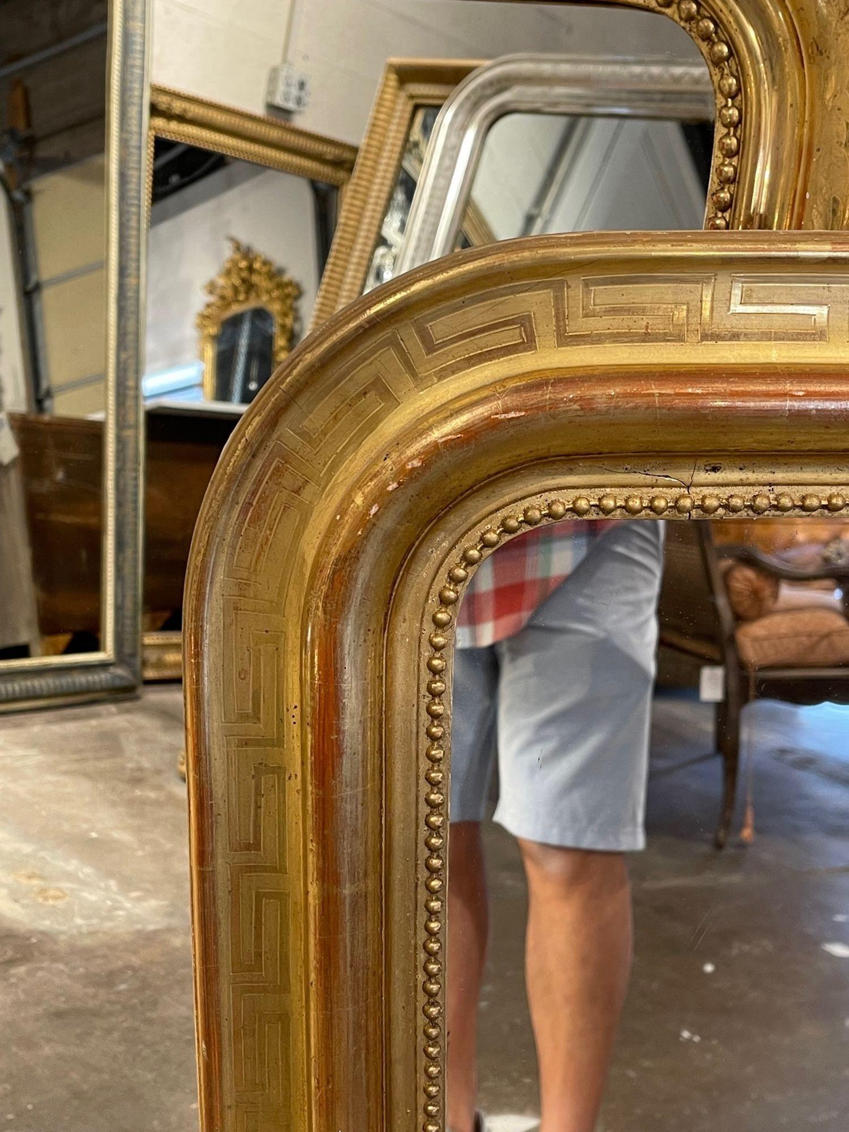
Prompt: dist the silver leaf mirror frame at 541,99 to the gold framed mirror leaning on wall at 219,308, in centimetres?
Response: 124.8

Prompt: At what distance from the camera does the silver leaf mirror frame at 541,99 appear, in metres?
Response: 2.284

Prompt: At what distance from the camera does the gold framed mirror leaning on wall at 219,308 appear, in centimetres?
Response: 333.9

